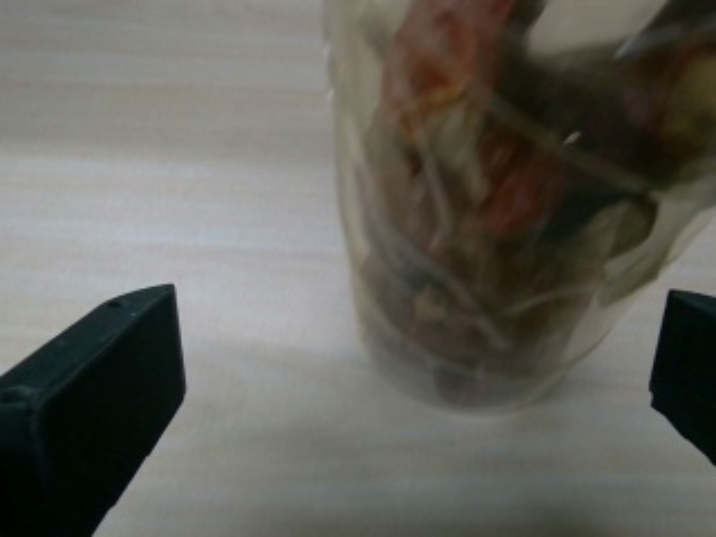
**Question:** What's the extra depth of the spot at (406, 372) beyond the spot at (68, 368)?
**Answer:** 6.8 centimeters

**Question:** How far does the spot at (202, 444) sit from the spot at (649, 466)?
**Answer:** 11.4 centimeters

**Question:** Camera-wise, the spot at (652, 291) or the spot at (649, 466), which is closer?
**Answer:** The spot at (649, 466)

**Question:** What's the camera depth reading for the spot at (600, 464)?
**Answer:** 12.0 centimeters

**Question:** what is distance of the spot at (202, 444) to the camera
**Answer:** 12.7 centimeters

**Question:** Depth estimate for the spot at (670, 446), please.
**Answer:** 12.1 centimeters

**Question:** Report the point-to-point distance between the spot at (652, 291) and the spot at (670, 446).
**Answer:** 4.6 centimeters

